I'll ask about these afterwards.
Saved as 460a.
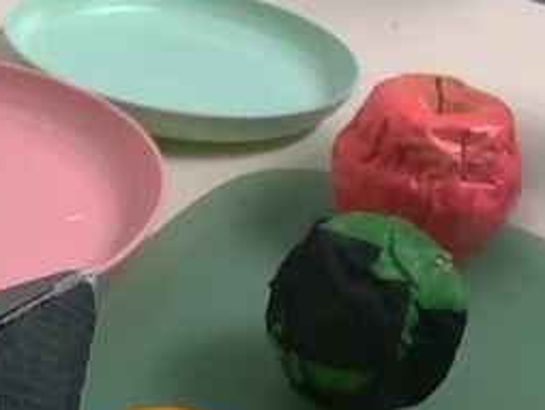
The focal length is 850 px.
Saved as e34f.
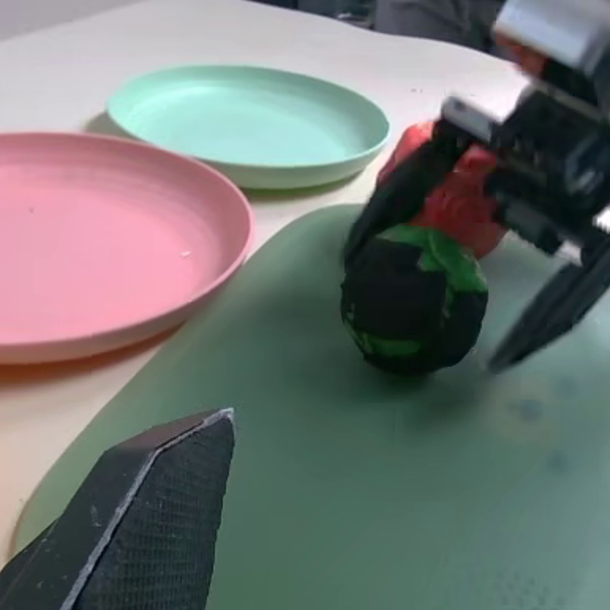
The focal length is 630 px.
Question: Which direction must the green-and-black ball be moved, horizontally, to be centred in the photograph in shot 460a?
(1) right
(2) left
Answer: 2

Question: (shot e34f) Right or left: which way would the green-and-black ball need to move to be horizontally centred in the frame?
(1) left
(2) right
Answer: 1

